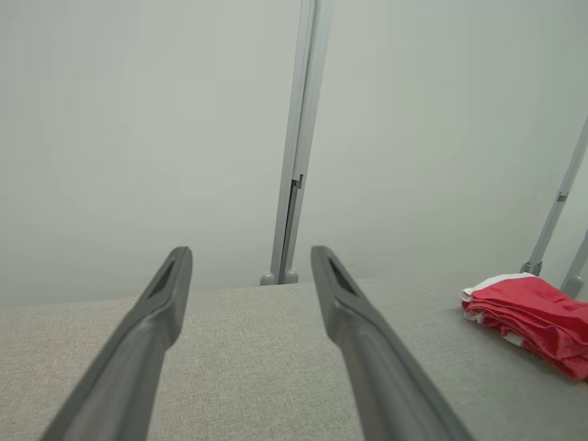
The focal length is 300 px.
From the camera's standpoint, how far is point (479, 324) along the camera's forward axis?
44.0 centimetres

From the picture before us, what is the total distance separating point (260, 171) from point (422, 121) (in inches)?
17.94

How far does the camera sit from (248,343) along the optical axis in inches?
12.92

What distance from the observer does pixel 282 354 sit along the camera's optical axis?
318 millimetres

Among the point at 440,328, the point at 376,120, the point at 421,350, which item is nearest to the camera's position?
the point at 421,350

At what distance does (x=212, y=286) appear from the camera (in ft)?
2.392

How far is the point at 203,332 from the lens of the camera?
0.338 m

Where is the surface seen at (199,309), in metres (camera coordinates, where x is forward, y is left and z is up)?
(0.387, 0.126, -0.118)

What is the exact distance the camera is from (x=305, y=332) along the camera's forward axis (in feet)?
1.190

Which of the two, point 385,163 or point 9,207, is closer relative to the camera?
point 9,207

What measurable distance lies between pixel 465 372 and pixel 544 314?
118 mm

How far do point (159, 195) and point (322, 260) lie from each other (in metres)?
0.595

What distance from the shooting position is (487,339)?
0.404 m

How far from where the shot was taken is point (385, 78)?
752 mm

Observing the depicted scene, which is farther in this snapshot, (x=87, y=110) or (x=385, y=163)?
(x=385, y=163)

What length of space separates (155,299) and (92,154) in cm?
59.5

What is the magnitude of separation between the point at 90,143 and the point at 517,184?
1.230 metres

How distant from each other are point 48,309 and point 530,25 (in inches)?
49.66

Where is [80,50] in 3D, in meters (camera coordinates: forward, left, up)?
(0.481, 0.367, 0.296)

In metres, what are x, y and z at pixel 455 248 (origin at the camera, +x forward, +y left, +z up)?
(1.047, -0.525, -0.092)

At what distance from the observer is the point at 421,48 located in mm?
762

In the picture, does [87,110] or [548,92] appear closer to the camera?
[87,110]

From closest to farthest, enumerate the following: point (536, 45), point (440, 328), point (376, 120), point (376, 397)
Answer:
1. point (376, 397)
2. point (440, 328)
3. point (376, 120)
4. point (536, 45)
